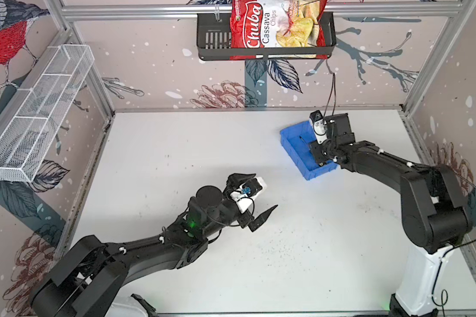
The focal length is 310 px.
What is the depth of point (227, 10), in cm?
92.0
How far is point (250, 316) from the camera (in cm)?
78.0
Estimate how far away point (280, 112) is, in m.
1.276
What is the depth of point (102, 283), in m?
0.436
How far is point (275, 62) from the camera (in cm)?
113.2
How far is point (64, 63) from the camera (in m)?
0.927
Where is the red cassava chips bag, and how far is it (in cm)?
(256, 21), 89.2 cm
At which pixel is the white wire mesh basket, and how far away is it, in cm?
(16, 157), 70.5 cm
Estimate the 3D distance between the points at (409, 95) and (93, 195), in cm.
119.6
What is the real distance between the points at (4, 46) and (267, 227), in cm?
82.3
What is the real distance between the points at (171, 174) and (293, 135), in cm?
44.7
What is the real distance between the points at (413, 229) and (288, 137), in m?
0.607
